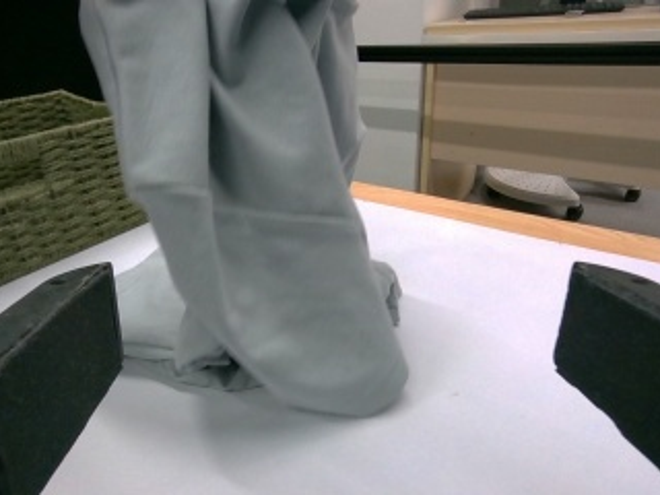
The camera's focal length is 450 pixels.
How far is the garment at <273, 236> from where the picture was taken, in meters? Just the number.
0.215

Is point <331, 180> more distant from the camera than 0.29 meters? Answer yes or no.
no

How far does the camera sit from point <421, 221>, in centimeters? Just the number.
46.8

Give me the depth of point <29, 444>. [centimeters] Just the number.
6.0

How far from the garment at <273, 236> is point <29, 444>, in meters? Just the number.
0.159

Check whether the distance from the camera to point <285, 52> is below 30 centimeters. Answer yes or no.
yes

